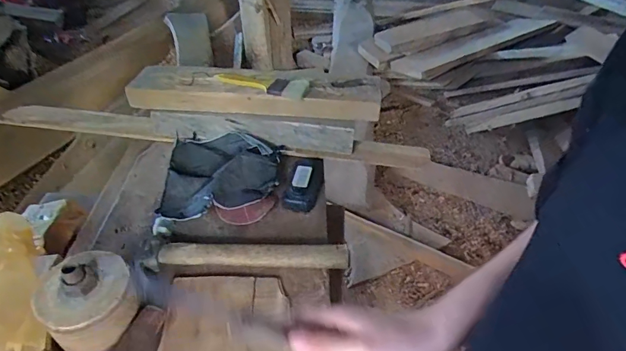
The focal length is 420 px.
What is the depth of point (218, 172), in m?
0.690
